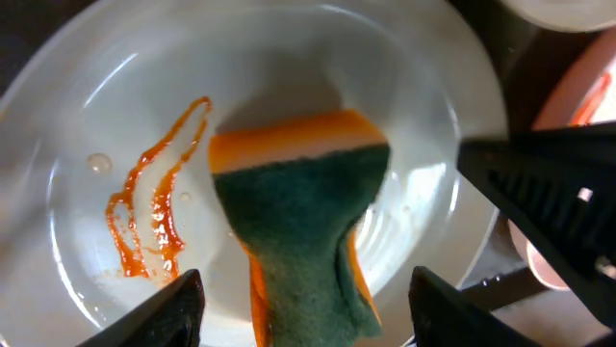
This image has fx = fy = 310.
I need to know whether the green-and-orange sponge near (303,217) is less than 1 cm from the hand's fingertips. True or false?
false
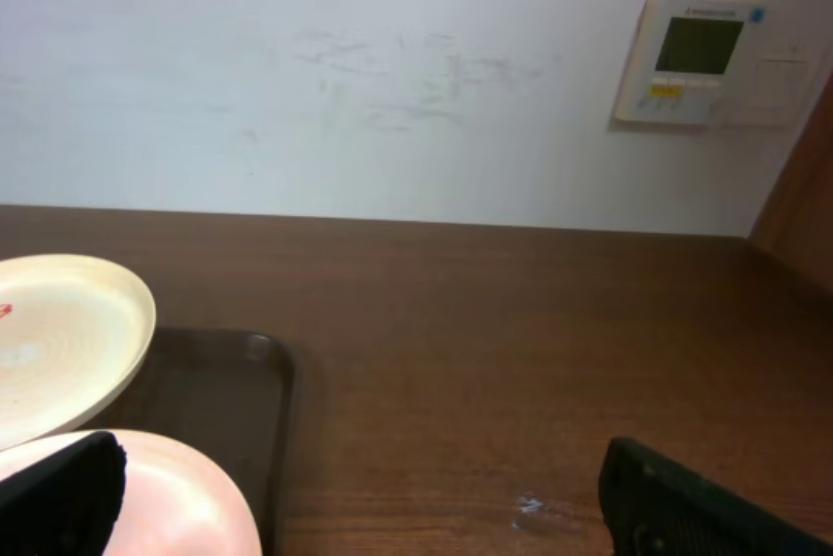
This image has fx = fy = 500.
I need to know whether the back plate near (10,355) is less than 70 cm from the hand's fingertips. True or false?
true
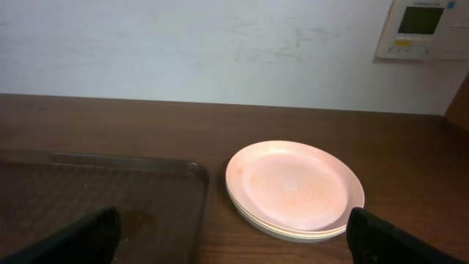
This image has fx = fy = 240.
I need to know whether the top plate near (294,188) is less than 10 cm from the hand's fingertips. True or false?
false
